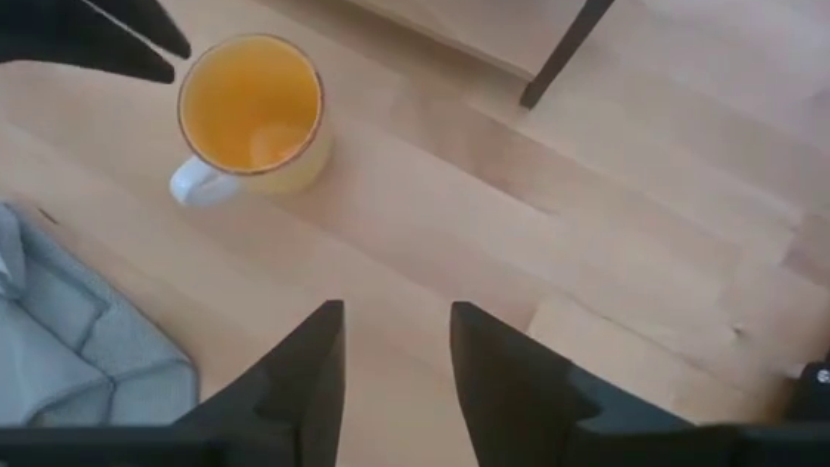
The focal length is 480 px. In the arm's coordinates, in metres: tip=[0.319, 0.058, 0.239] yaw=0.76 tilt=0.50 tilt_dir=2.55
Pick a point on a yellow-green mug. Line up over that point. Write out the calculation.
Yellow-green mug: pixel (253, 120)
Going straight down, the gripper lands at: (413, 313)
Error right in the picture ≈ -0.121 m
Error up in the picture ≈ 0.145 m
Picture right, in the arm's axes = (cos(yaw), sin(yaw)) = (cos(0.76), sin(0.76)) = (0.725, 0.689)
Picture up, in the arm's axes = (-sin(yaw), cos(yaw)) = (-0.689, 0.725)
Move = error right × picture right + error up × picture up = -0.121 × (0.725, 0.689) + 0.145 × (-0.689, 0.725) = (-0.188, 0.022) m
Goal = tip + move = (0.319, 0.058) + (-0.188, 0.022) = (0.131, 0.080) m
Length of the move = √((-0.188)² + 0.022²) = 0.189 m
Lined up before the move (within 0.02 m)? 0.189 ≥ 0.02, so no
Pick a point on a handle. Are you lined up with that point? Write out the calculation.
Handle: pixel (204, 186)
Going straight down, the gripper lands at: (413, 313)
Error right in the picture ≈ -0.130 m
Error up in the picture ≈ 0.079 m
Picture right, in the arm's axes = (cos(yaw), sin(yaw)) = (cos(0.76), sin(0.76)) = (0.725, 0.689)
Picture up, in the arm's axes = (-sin(yaw), cos(yaw)) = (-0.689, 0.725)
Move = error right × picture right + error up × picture up = -0.130 × (0.725, 0.689) + 0.079 × (-0.689, 0.725) = (-0.149, -0.032) m
Goal = tip + move = (0.319, 0.058) + (-0.149, -0.032) = (0.170, 0.026) m
Length of the move = √((-0.149)² + (-0.032)²) = 0.152 m
Lined up (within 0.02 m)? 0.152 ≥ 0.02, so no
